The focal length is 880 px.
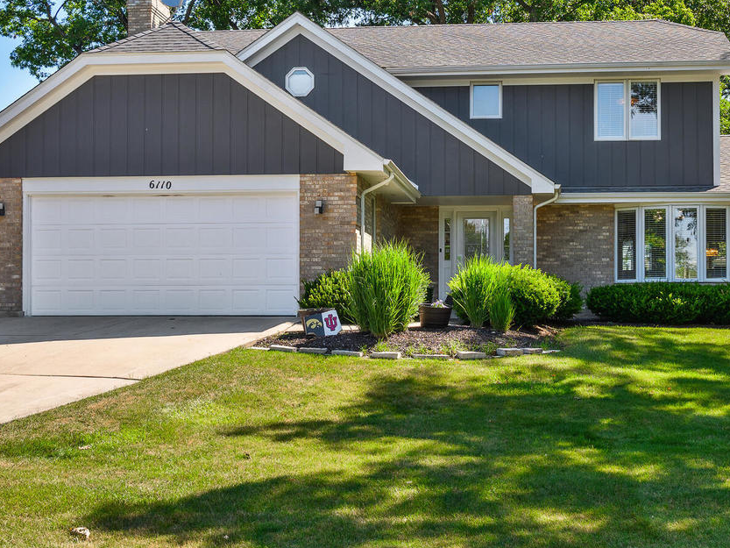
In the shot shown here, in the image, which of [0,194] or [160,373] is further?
[0,194]

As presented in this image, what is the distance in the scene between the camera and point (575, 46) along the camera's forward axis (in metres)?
19.9

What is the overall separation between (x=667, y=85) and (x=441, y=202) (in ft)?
18.4

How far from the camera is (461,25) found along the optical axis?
75.6ft

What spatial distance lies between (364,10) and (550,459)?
1044 inches

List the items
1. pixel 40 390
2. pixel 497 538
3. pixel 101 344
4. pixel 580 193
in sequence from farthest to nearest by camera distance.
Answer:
pixel 580 193 → pixel 101 344 → pixel 40 390 → pixel 497 538

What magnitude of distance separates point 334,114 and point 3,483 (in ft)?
43.8

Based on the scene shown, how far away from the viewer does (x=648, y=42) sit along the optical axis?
19619mm

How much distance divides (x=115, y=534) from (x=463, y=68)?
15.7 metres

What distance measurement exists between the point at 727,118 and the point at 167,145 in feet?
71.6

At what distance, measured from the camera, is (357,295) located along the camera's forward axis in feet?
40.0

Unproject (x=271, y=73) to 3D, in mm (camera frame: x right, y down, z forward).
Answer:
(-2041, -4387, 19091)

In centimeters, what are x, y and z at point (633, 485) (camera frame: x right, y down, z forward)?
(191, 150, 628)

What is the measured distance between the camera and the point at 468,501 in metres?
5.87

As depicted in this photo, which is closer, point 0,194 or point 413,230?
point 0,194

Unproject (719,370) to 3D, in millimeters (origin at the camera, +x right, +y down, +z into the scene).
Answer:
(4655, 1263, 11392)

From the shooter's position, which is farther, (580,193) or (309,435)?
(580,193)

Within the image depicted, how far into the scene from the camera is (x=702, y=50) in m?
18.7

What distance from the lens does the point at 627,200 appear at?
59.6 ft

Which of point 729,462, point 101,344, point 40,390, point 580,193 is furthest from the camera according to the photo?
point 580,193

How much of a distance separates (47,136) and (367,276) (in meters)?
6.78

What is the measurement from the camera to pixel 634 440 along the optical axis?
25.2ft

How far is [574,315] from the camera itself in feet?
55.2
